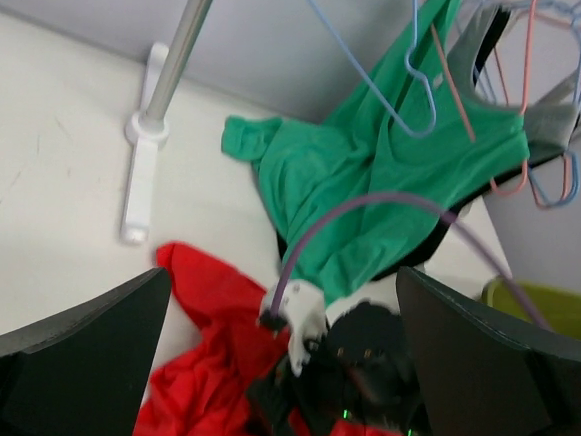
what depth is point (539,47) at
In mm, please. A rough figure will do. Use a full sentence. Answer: In camera coordinates, point (539,47) has a depth of 726mm.
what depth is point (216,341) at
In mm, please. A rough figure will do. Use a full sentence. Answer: In camera coordinates, point (216,341) has a depth of 442mm.
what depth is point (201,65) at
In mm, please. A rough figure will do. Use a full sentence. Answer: In camera coordinates, point (201,65) has a depth of 698mm.
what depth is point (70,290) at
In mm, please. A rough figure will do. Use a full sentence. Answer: In camera coordinates, point (70,290) has a depth of 421mm.
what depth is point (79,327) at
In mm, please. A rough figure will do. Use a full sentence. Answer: In camera coordinates, point (79,327) has a depth of 86mm.
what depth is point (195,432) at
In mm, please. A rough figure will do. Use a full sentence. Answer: In camera coordinates, point (195,432) has a depth of 382mm.
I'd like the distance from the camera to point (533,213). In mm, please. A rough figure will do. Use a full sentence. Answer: The scene depth at point (533,213) is 958mm.
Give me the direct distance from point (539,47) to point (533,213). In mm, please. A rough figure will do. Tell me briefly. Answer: Straight-line distance, point (539,47) to point (533,213): 405mm.
